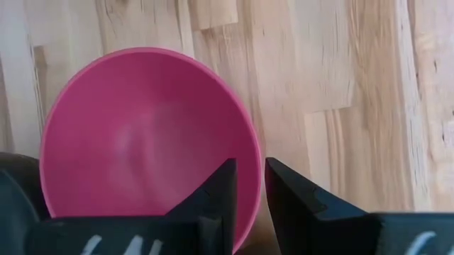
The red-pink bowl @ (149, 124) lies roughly 0.13 meters from the fingertips.
